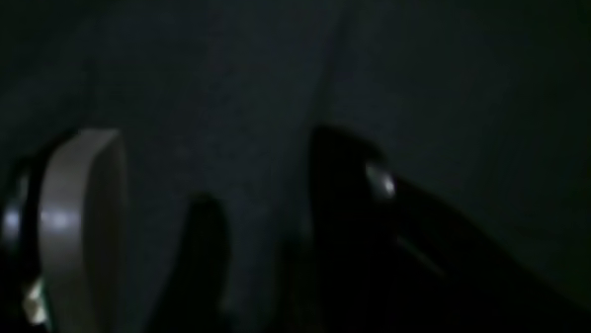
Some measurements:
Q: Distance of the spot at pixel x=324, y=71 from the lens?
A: Approximately 0.226 m.
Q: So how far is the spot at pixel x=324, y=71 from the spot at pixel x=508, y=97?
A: Just about 0.071 m.
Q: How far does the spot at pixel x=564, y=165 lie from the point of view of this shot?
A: I'd estimate 0.216 m.
